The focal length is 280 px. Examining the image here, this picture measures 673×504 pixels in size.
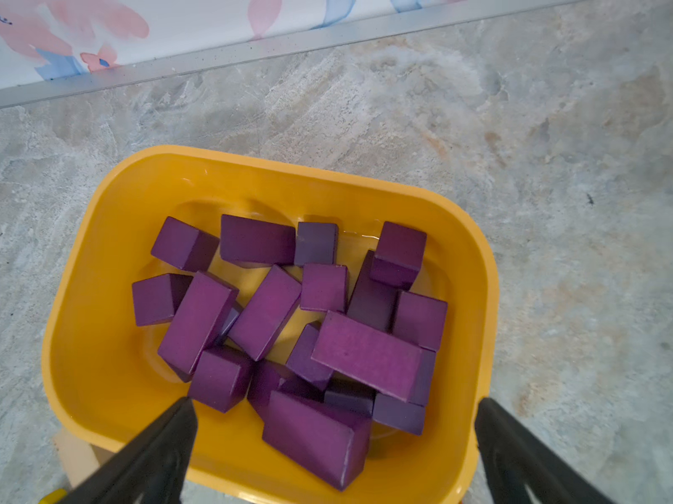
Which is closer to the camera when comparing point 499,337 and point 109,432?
point 109,432

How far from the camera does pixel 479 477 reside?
0.170m

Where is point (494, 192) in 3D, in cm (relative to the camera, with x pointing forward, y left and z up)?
(20.0, -11.3, 4.0)

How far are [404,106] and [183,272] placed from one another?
0.200m

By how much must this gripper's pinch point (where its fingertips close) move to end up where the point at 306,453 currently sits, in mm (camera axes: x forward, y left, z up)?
(47, 17, -43)

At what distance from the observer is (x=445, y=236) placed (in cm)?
15.4

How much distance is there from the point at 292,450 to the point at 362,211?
124mm

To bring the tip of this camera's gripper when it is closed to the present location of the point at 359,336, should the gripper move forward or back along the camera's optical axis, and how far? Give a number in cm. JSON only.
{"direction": "forward", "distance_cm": 5.5}

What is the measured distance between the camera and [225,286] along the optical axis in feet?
0.572

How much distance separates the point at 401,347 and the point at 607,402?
14.1 cm

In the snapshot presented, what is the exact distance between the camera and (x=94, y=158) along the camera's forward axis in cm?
24.5

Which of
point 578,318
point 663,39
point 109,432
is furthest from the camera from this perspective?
point 663,39

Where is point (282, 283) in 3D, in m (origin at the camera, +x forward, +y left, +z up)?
(0.177, 0.033, -0.018)

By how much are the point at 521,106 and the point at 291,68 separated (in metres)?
0.184

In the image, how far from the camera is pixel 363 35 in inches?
9.54

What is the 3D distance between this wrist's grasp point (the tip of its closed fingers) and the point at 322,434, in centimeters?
5.8

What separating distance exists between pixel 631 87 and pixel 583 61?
3.7cm

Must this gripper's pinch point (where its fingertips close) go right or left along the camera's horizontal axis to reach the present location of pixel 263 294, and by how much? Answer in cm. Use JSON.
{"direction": "left", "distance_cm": 4.7}

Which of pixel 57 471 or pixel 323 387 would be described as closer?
pixel 323 387

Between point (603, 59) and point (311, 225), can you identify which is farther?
point (603, 59)

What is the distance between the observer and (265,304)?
174 millimetres

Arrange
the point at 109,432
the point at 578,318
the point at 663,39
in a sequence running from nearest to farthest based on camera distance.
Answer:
the point at 109,432, the point at 578,318, the point at 663,39

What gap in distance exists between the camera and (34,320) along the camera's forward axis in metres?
0.223

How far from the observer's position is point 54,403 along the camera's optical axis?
14.5 centimetres

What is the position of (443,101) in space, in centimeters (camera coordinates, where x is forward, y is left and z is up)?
(21.8, -8.3, 10.9)

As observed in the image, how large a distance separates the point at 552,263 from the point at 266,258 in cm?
18.9

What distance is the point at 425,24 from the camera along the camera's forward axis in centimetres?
23.5
